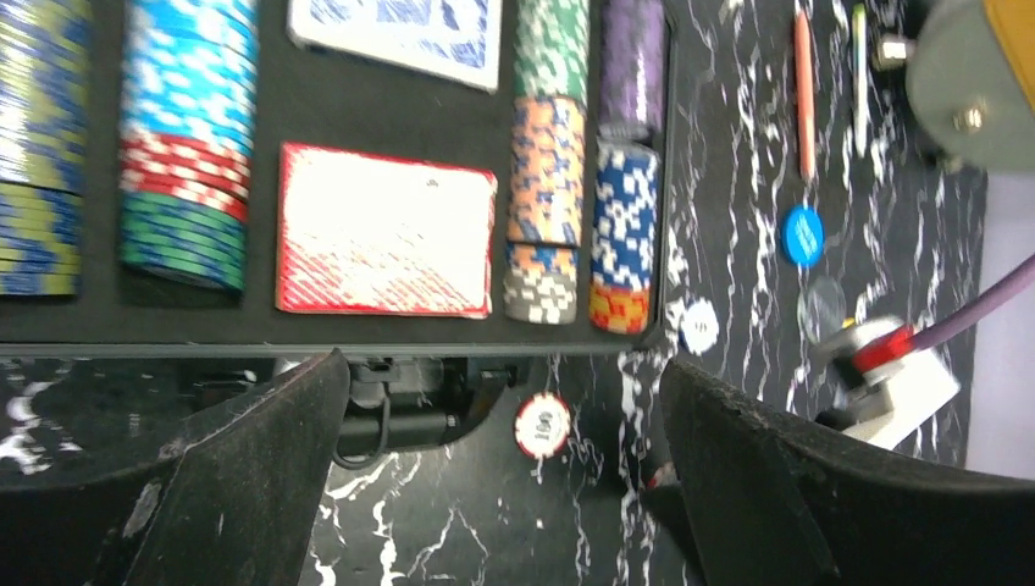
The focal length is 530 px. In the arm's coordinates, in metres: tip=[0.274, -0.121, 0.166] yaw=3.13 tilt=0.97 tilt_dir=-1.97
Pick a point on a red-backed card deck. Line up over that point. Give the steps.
Red-backed card deck: at (386, 219)
Spot straight below the gripper: (398, 336)
Error right in the picture ≈ -0.009 m
Error up in the picture ≈ 0.050 m
Picture right, in the arm's axes = (cos(yaw), sin(yaw)) = (cos(3.13), sin(3.13)) = (-1.000, 0.012)
Picture up, in the arm's axes = (-sin(yaw), cos(yaw)) = (-0.012, -1.000)
Move = error right × picture right + error up × picture up = -0.009 × (-1.000, 0.012) + 0.050 × (-0.012, -1.000) = (0.008, -0.050) m
Goal = tip + move = (0.274, -0.121) + (0.008, -0.050) = (0.282, -0.171) m
Length of the move = √(0.008² + (-0.050)²) = 0.051 m
Lined up already (within 0.02 m)? 0.051 ≥ 0.02, so no
